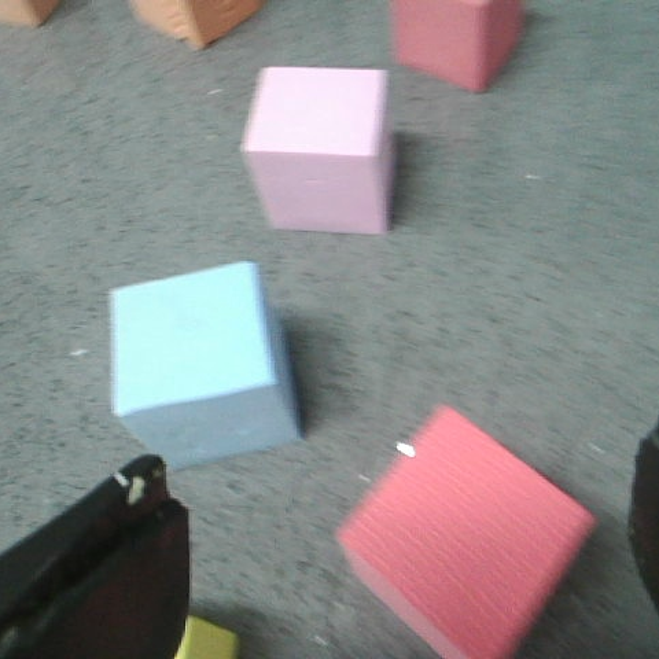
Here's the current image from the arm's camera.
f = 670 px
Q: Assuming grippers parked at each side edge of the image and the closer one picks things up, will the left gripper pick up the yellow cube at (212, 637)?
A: yes
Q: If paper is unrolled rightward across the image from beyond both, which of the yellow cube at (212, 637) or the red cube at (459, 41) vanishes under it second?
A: the red cube
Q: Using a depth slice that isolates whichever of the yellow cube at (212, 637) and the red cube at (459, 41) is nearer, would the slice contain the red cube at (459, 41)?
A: no
